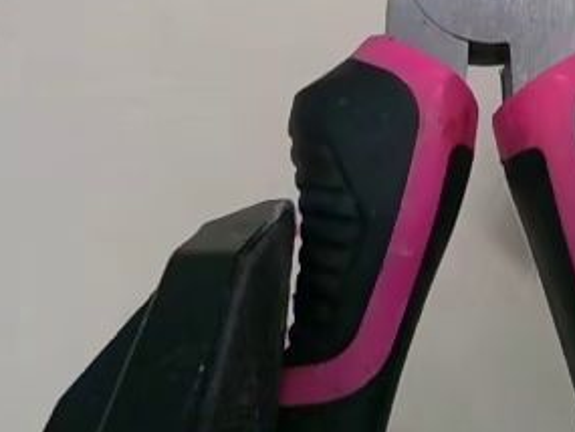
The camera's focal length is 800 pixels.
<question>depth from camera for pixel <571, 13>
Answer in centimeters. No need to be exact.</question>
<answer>It's roughly 9cm from the lens.</answer>
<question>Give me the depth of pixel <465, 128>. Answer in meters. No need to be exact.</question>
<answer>0.09m.</answer>
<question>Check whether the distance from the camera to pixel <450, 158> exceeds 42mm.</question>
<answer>Yes.</answer>
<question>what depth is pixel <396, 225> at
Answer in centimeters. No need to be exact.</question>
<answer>That's 9cm.</answer>
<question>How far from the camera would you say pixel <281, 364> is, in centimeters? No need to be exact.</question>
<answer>Approximately 9cm.</answer>
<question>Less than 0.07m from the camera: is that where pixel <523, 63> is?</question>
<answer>No.</answer>
